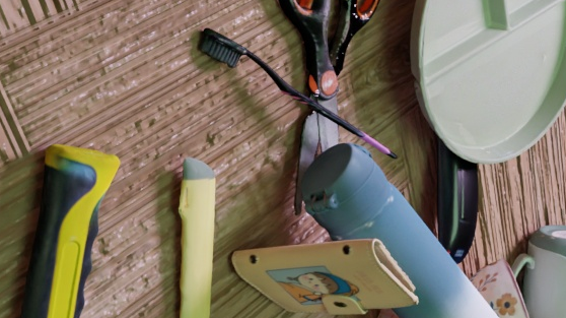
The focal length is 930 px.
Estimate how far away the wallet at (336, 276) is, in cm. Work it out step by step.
Edges: (242, 280), (402, 269)
True size across the line of sight ≈ 11.6 cm
Size in pixels = √((402 − 242)² + (280 − 269)²) = 160 px
Depth = focal length × true size / size in pixels = 930 × 11.6 / 160 = 67.4 cm
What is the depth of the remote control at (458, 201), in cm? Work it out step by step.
Edges: (458, 156), (458, 263)
True size across the line of sight ≈ 9.7 cm
Size in pixels = 263 − 156 = 107 px
Depth = focal length × true size / size in pixels = 930 × 9.7 / 107 = 84.3 cm
